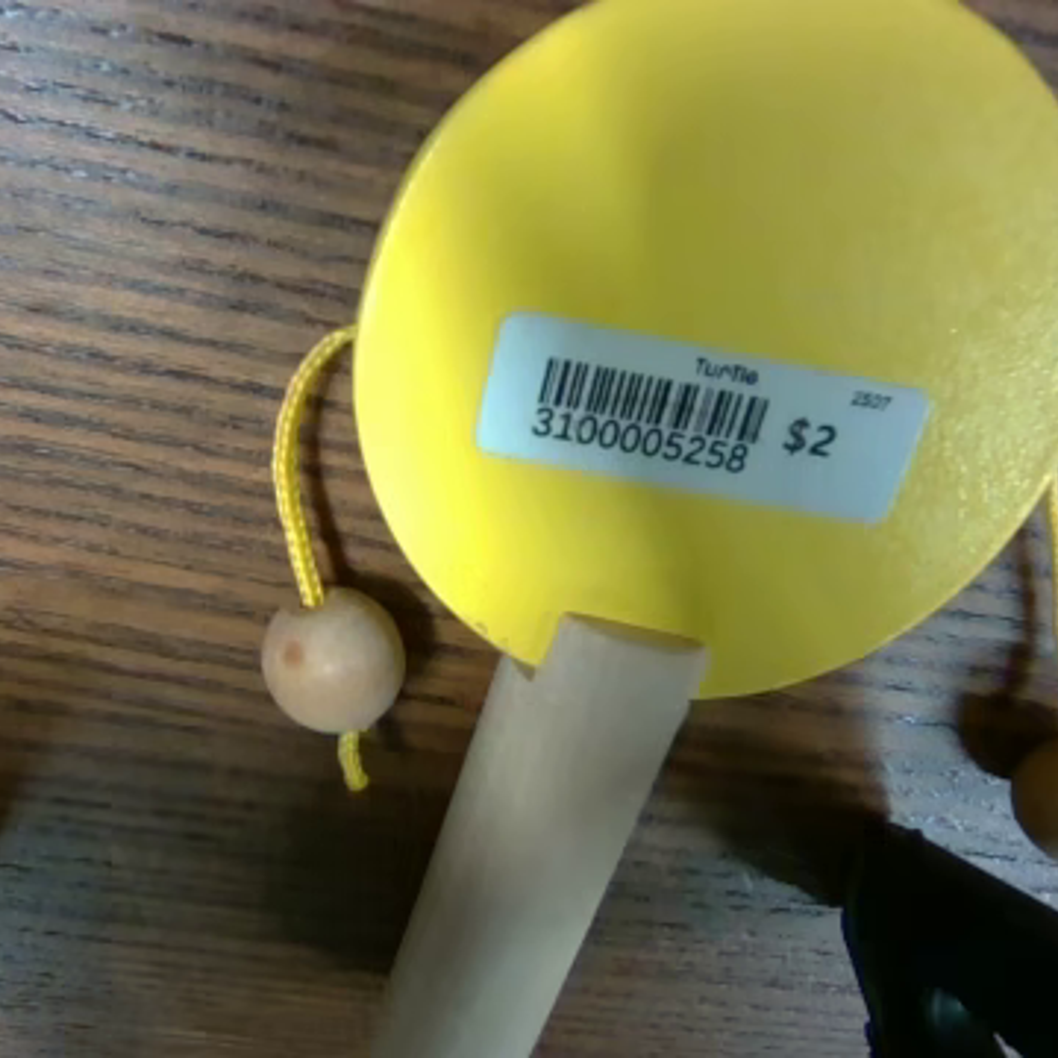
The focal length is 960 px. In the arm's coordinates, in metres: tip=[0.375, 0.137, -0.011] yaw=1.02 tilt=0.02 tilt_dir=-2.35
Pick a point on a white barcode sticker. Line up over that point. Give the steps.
White barcode sticker: pixel (633, 407)
Where the gripper would land: (387, 869)
Offset right in the picture ≈ 0.017 m
Offset up in the picture ≈ 0.051 m
Picture right, in the arm's axes = (cos(yaw), sin(yaw)) = (cos(1.02), sin(1.02)) = (0.523, 0.852)
Picture up, in the arm's axes = (-sin(yaw), cos(yaw)) = (-0.852, 0.523)
Move = offset right × picture right + offset up × picture up = 0.017 × (0.523, 0.852) + 0.051 × (-0.852, 0.523) = (-0.035, 0.041) m
New position = tip + move = (0.375, 0.137) + (-0.035, 0.041) = (0.340, 0.178) m
Length of the move = √((-0.035)² + 0.041²) = 0.054 m
Lined up before moving (within 0.02 m)? 0.054 ≥ 0.02, so no
